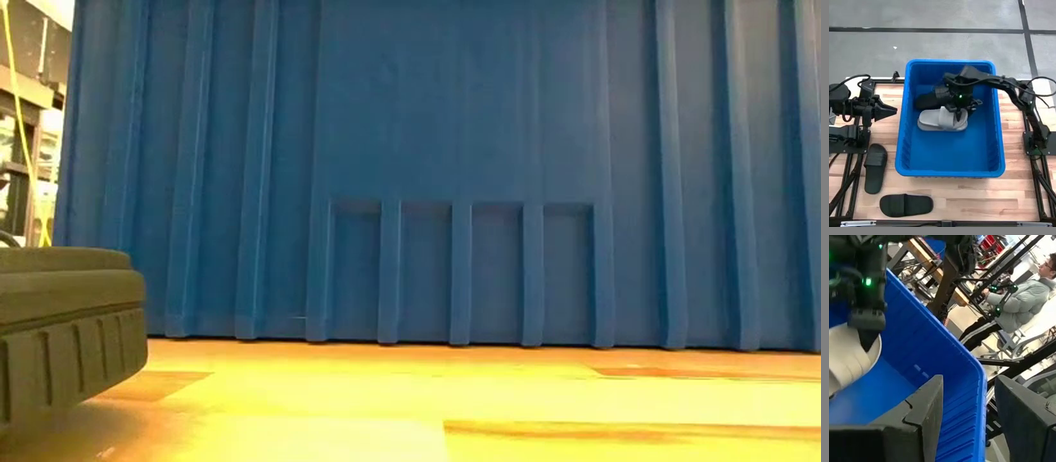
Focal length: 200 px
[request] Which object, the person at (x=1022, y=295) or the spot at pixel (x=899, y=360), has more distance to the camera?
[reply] person at (x=1022, y=295)
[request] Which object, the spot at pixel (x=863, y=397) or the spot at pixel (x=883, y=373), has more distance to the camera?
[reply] spot at pixel (x=883, y=373)
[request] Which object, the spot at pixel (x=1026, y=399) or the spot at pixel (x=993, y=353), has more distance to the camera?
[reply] spot at pixel (x=993, y=353)
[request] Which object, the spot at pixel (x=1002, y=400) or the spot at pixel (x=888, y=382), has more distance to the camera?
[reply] spot at pixel (x=888, y=382)
